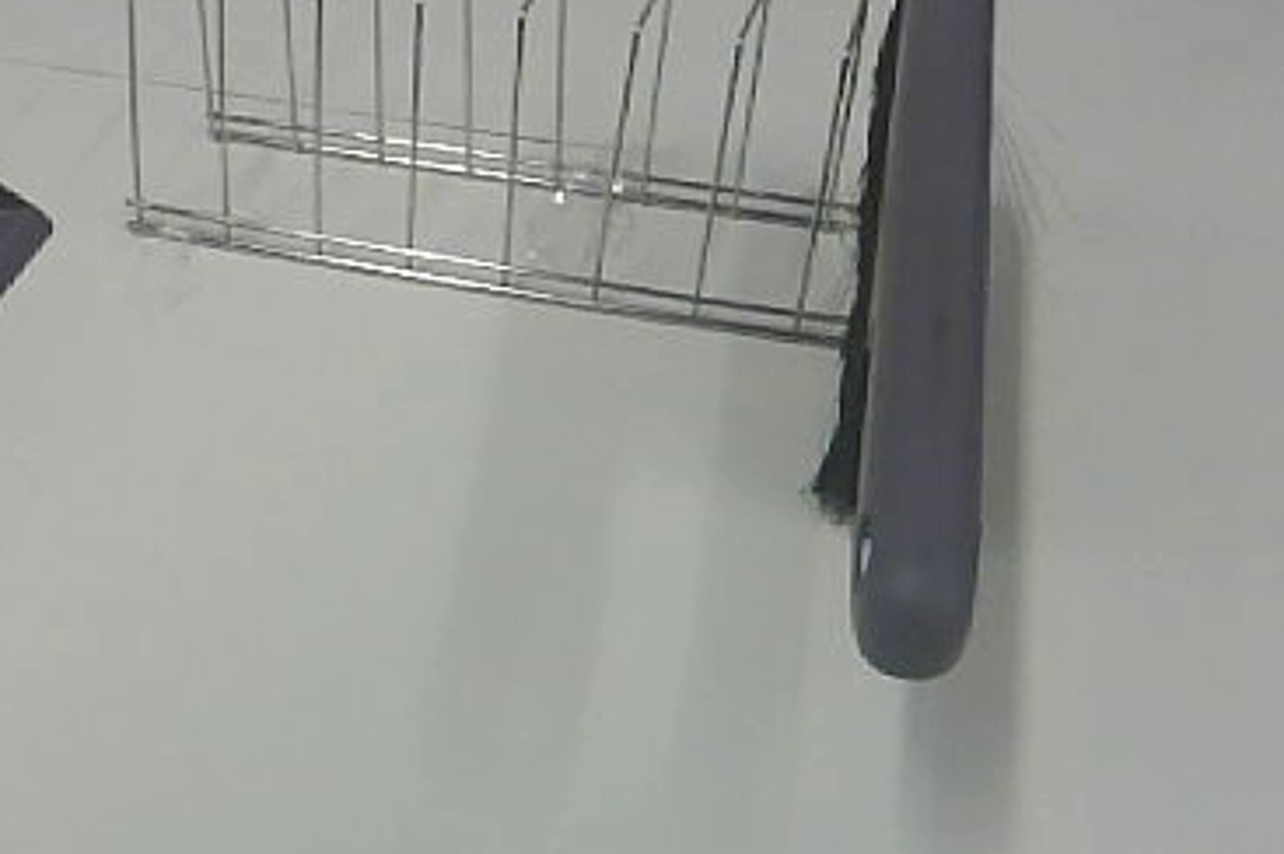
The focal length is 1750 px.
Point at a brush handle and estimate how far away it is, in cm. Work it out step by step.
Position in the image: (918, 547)
Endpoints: (877, 291), (986, 296)
Size in pixels = sqrt((986 - 877)^2 + (296 - 291)^2) = 109 px
Physical size: about 2.7 cm
Distance = focal length * physical size / size in pixels = 1750 * 2.7 / 109 = 43.3 cm
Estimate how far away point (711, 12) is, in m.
0.827
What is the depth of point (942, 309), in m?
0.444
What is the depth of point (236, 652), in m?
0.520
